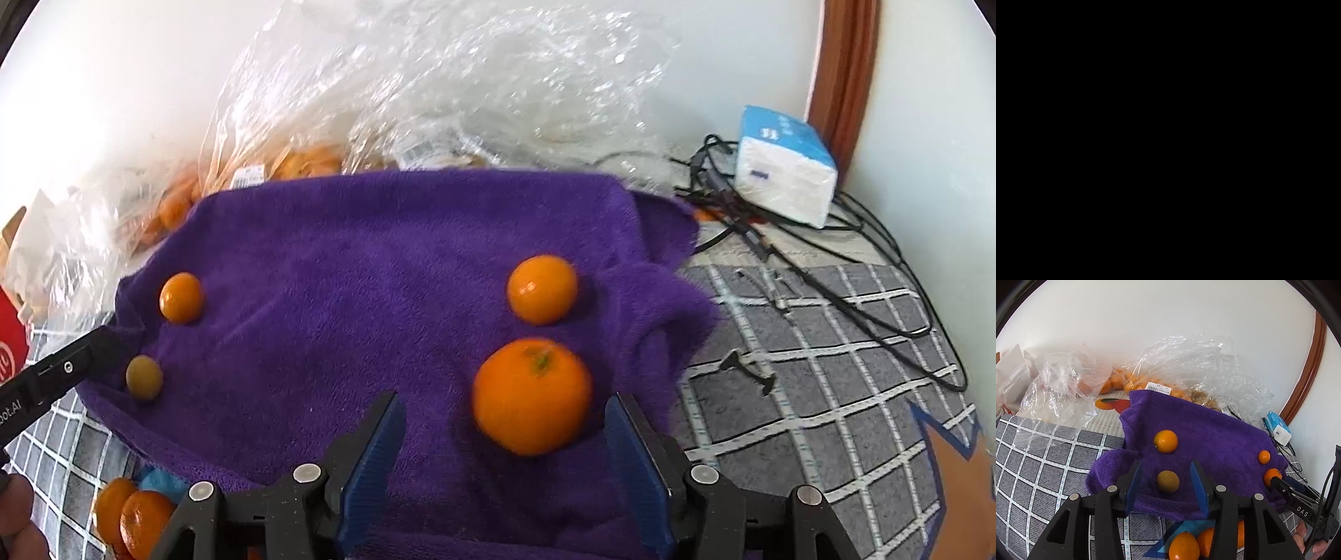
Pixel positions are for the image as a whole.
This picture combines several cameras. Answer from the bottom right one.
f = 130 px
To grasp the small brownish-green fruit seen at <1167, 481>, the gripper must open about 26 millimetres.
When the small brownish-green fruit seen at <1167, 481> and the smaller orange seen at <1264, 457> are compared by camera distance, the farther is the smaller orange.
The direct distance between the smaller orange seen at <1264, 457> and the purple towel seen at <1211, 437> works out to 133 millimetres.
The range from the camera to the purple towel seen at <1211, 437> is 253 millimetres.
